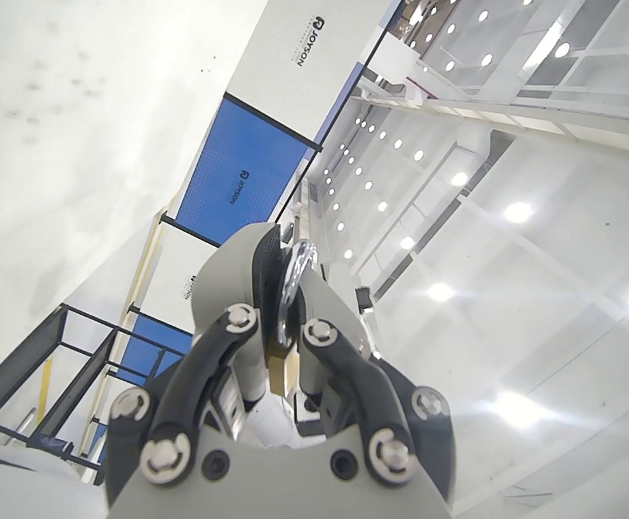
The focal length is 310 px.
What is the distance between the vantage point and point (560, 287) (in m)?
5.985

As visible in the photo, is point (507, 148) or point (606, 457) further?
point (507, 148)

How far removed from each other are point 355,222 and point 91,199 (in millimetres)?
11056

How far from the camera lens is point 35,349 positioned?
175.3 centimetres

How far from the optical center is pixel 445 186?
30.485 ft

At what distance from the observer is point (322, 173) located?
40.070 ft

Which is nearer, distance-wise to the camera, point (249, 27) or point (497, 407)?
point (249, 27)

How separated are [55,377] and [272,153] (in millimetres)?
3009

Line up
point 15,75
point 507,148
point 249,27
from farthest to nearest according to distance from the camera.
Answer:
point 507,148, point 249,27, point 15,75

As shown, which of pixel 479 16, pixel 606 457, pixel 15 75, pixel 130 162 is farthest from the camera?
pixel 479 16

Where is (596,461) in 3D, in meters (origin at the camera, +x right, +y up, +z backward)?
(4.668, -3.333, -4.994)

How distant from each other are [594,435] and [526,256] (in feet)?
11.284

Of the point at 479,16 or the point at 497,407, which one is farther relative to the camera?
the point at 479,16

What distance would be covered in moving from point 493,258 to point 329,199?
6.259m

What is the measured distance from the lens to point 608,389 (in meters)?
4.983

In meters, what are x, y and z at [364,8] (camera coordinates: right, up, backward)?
(0.415, 2.049, -2.409)

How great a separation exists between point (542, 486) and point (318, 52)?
7.905 metres

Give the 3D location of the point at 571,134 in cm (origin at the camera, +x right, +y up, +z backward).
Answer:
(514.8, 249.9, -613.9)

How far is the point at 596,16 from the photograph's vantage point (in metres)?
6.073

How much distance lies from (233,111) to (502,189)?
731.0 centimetres

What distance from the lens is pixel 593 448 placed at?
5.076 metres

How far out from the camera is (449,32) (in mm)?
9996

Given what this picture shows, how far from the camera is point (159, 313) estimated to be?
4.210 metres
